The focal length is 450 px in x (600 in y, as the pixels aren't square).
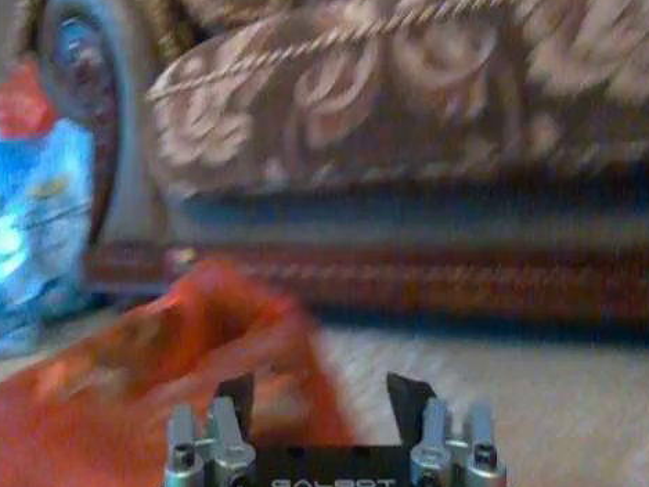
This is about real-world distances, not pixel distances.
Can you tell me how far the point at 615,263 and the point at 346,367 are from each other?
1.417ft

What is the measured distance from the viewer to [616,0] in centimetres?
56.9

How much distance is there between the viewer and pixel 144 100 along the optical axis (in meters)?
0.896

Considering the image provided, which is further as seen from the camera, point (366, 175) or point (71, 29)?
point (71, 29)

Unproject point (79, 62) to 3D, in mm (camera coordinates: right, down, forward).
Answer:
(-522, -289, 926)

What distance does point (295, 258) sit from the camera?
33.74 inches

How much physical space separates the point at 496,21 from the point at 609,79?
146mm

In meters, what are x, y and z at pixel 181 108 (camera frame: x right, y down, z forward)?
(-0.255, -0.181, 0.791)

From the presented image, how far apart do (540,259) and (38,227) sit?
1.081 m

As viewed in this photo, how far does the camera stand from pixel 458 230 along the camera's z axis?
75.9 cm

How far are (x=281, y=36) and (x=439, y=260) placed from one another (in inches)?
15.16

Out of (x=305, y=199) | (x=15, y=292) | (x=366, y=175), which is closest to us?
(x=366, y=175)

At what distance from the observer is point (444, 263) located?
771 millimetres

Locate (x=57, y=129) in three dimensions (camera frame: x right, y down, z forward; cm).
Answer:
(-73.1, -23.5, 118.4)

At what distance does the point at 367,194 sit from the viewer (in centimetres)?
79.7

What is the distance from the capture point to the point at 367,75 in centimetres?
67.8

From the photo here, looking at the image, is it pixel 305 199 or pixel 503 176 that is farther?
pixel 305 199

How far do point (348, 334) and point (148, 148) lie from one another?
47.0 centimetres

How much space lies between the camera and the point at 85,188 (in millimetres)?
1111

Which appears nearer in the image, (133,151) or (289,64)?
(289,64)

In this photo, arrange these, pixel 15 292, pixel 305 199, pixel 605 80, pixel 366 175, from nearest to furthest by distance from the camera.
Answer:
pixel 605 80 → pixel 366 175 → pixel 305 199 → pixel 15 292

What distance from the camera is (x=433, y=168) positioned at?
0.658 m

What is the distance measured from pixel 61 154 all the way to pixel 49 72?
22.9 centimetres
